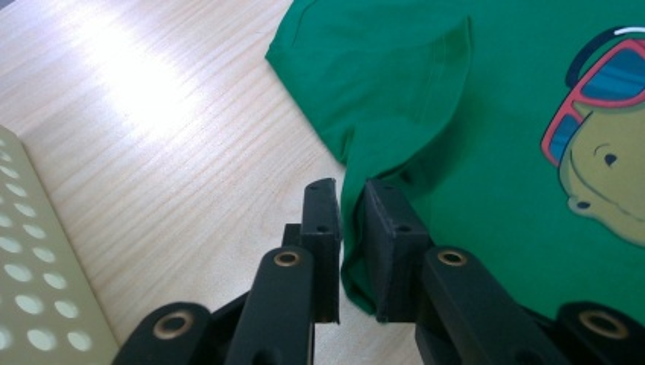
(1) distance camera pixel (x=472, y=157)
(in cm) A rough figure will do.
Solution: Roughly 13 cm
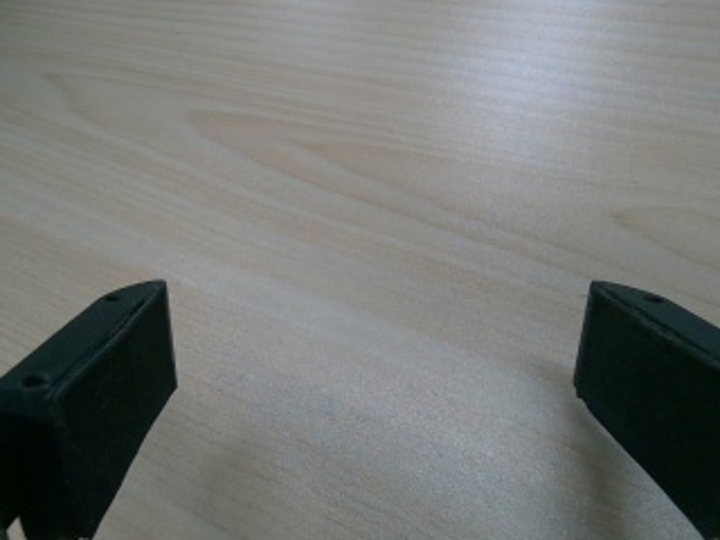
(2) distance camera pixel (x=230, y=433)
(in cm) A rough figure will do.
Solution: Roughly 11 cm
